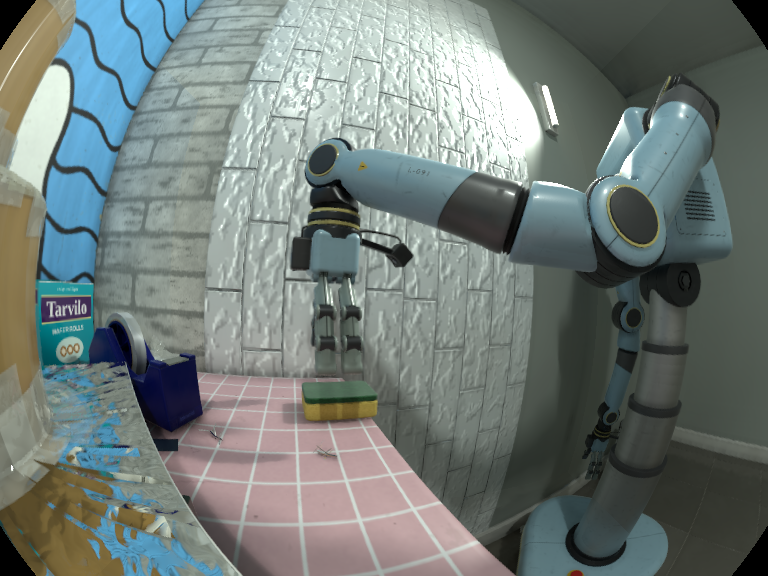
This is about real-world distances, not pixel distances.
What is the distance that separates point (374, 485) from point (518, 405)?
61.8 centimetres

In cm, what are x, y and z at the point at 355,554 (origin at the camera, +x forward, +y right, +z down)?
(10.9, -1.7, 16.4)

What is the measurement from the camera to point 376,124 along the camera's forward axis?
52.8cm

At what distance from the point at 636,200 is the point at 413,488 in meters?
0.31

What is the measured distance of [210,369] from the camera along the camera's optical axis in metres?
0.42

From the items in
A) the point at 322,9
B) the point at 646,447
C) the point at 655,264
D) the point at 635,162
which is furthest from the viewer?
the point at 322,9

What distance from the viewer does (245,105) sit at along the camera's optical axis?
0.43 meters

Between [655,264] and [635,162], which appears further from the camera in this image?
[635,162]

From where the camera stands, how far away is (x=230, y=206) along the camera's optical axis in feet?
1.42

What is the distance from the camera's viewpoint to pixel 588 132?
0.85 m

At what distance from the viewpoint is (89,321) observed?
9.80 inches

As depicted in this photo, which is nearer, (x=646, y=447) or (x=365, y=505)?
(x=365, y=505)

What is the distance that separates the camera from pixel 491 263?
2.003 feet

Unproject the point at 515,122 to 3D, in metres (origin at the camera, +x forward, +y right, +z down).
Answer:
(0.666, 0.407, -0.512)

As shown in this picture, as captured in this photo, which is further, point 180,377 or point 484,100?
point 484,100

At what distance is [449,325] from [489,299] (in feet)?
0.41

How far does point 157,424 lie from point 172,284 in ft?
0.97

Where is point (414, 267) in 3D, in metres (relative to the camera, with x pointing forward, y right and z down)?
(0.546, 0.062, -0.041)

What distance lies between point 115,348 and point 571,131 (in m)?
1.42

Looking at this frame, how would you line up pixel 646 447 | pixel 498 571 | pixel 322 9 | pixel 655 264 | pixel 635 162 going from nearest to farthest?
pixel 498 571
pixel 655 264
pixel 635 162
pixel 646 447
pixel 322 9

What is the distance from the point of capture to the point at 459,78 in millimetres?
605

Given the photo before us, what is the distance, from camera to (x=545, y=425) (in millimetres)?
700

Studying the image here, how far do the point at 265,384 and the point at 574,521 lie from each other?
92.9 cm
